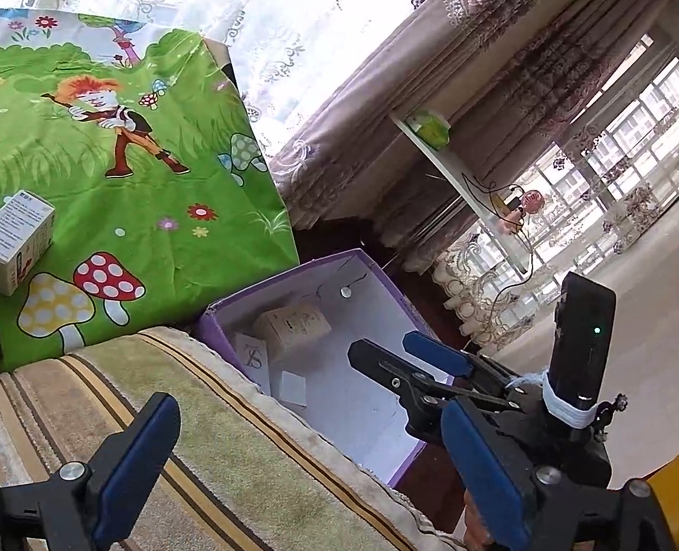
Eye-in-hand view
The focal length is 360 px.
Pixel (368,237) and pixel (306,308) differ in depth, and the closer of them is pixel (306,308).
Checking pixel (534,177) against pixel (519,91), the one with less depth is pixel (519,91).
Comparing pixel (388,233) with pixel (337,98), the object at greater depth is pixel (388,233).
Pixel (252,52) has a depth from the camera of 0.82 m.
